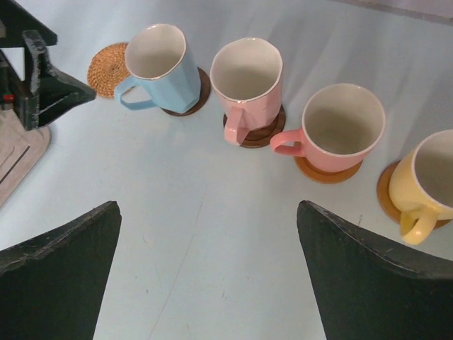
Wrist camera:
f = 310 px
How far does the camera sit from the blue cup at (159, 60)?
As far as I can tell, the blue cup at (159, 60) is 16.4 inches from the camera.

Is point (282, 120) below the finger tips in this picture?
Nope.

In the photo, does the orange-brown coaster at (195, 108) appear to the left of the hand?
Yep

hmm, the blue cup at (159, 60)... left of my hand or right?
In the photo, the blue cup at (159, 60) is found to the left of the gripper.

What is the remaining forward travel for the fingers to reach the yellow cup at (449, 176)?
To be level with the yellow cup at (449, 176), the gripper must still advance 4.8 inches.

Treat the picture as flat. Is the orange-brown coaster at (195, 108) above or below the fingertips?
In the picture, the orange-brown coaster at (195, 108) is above the fingertips.

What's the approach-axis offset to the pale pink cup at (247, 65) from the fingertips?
Along the tool axis, the pale pink cup at (247, 65) sits beyond the tool tip by 10.1 inches.

